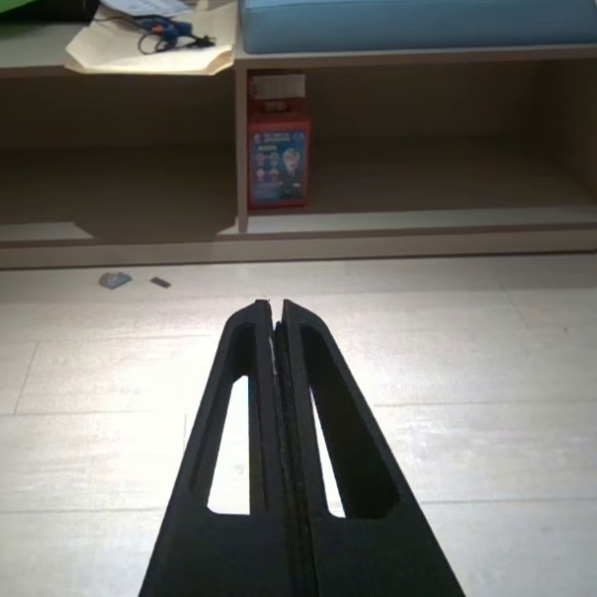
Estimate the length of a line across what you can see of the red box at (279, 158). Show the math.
True span ≈ 22.1 cm
Edges: (279, 100), (279, 207)
Span in the image = 207 - 100 = 107 px
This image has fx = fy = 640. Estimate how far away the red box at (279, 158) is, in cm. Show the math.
Depth = focal length × true span / span in the image = 640 × 22.1 / 107 = 132.2 cm
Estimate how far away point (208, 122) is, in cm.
165.4
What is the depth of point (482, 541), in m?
0.847
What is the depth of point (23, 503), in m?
0.913
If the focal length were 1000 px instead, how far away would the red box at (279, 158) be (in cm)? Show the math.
Depth = focal length × true span / span in the image = 1000 × 22.1 / 107 = 206.5 cm
